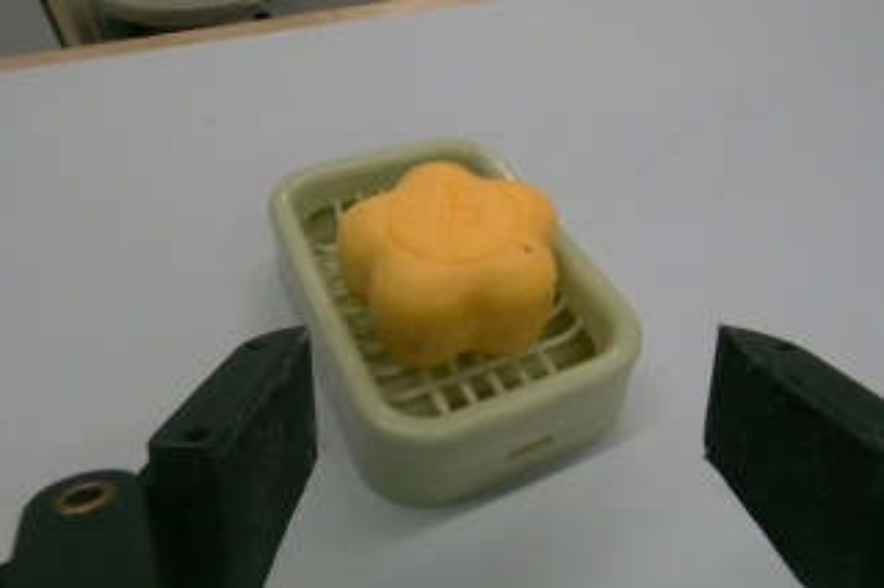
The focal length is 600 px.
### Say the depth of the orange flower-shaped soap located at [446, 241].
I'd estimate 15.9 cm.

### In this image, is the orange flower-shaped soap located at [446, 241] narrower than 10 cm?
yes

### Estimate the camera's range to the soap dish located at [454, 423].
Depth: 14.7 cm.

